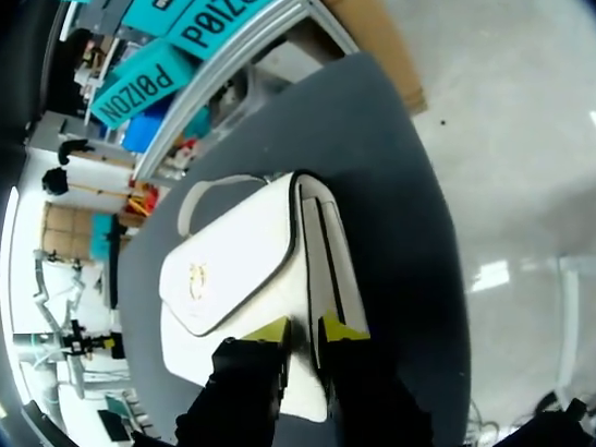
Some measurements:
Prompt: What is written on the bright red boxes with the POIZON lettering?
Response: The boxes are teal, not red; they say POIZON.

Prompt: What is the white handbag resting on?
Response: A dark table

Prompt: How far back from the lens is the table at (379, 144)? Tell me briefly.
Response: It's about 145 millimeters away.

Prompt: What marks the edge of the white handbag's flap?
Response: A thin dark trim runs along the edge of the flap.

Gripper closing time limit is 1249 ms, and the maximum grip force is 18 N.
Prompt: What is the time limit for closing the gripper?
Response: 1249 ms

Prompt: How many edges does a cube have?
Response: 12 edges

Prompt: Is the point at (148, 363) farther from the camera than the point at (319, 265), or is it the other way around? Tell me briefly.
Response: The point at (148, 363).

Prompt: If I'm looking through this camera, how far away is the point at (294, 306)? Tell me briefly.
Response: Estimated at 116 millimeters.

